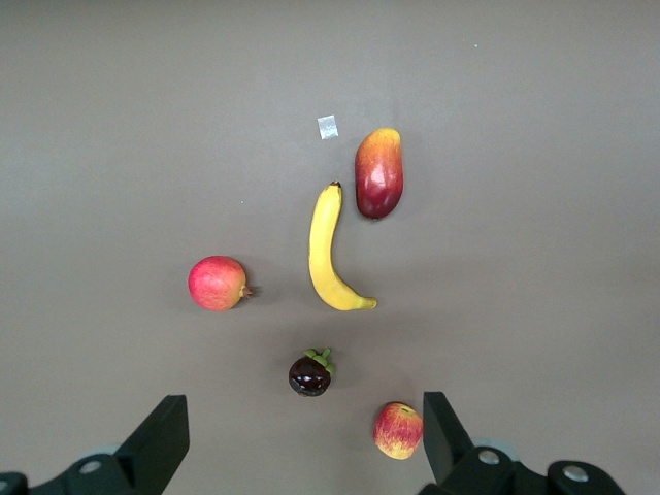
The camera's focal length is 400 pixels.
What distance separates the small paper scrap at (328,127) from the camera?
Answer: Close to 56.2 cm.
how far away is the small paper scrap at (328,127) from the apple at (398,430)
Answer: approx 44.1 cm
Not the pixel distance, the real one: how far is the banana at (321,251) from pixel (612,287)?
Answer: Around 43.2 cm.
depth of the banana at (321,251)
Answer: It's 55.2 cm away.
Estimate how far from the lens the apple at (398,430) is.
Answer: Roughly 56.7 cm.
